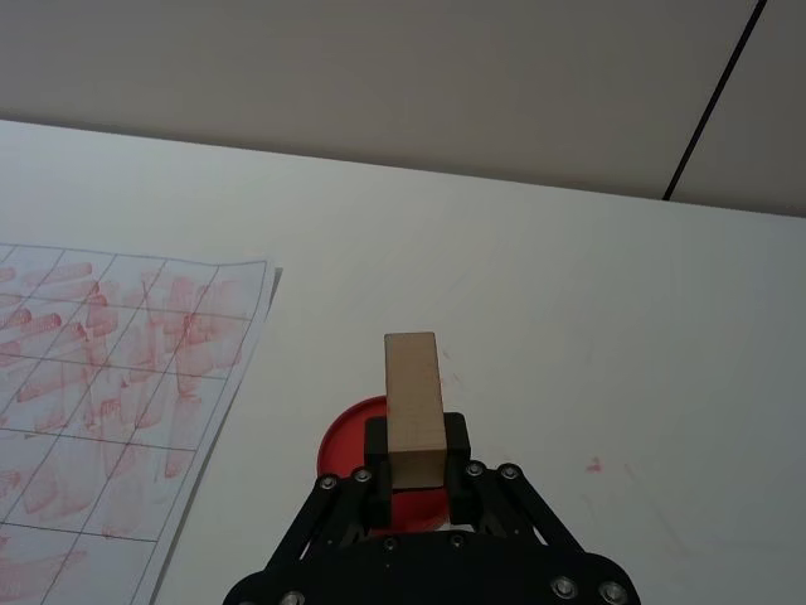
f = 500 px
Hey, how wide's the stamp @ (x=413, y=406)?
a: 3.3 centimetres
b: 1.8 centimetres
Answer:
b
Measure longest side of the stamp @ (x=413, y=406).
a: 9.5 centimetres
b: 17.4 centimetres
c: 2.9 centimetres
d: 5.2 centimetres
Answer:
d
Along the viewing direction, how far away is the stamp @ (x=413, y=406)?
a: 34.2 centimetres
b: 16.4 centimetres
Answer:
b
